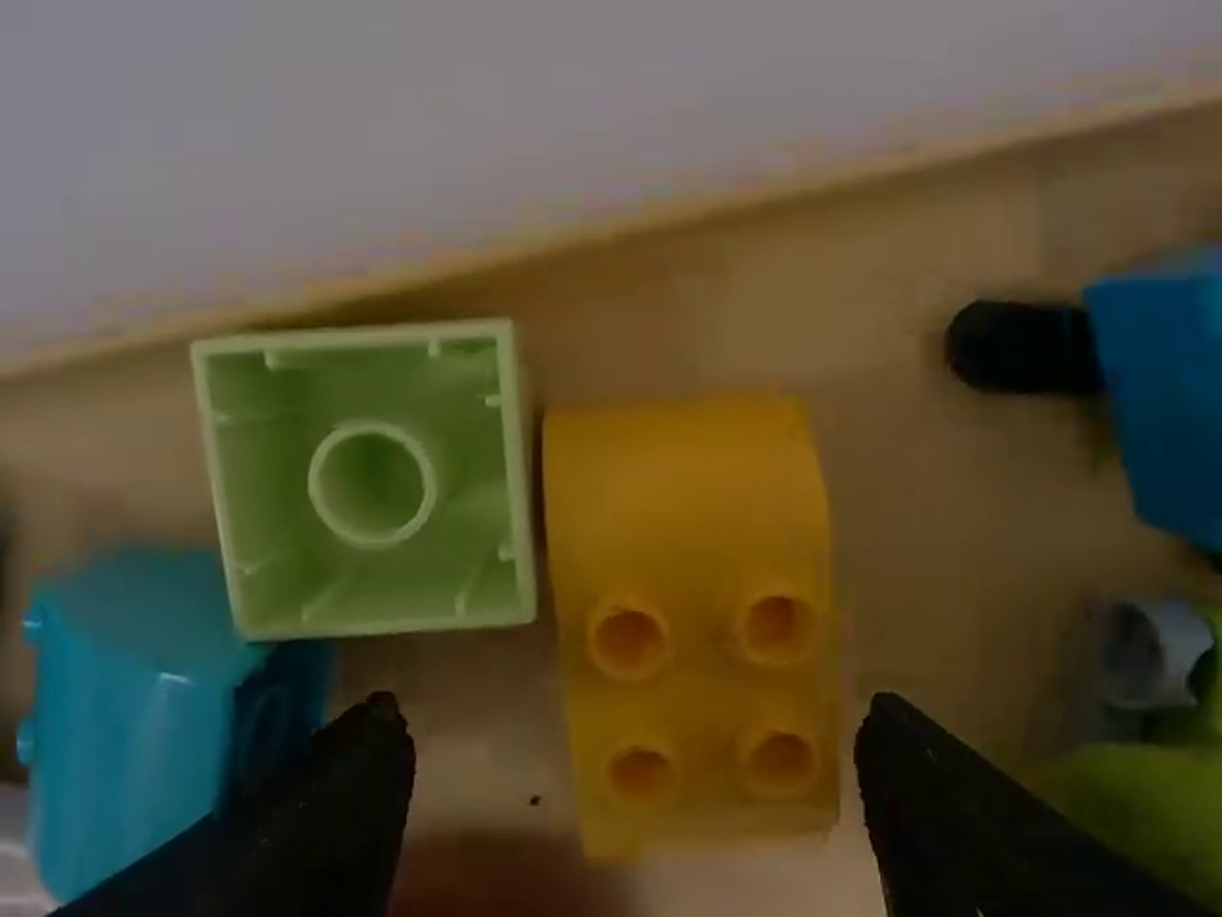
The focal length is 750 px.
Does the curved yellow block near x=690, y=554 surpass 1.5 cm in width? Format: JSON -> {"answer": true}
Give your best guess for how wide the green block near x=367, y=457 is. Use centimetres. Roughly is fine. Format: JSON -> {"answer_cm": 3}
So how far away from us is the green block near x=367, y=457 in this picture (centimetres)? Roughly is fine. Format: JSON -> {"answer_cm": 8}
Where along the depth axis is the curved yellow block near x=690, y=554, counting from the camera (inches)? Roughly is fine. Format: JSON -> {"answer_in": 3}
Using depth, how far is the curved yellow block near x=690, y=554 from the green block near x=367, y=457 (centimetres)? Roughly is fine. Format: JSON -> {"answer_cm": 4}
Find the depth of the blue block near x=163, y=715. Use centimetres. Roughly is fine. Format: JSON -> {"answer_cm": 8}
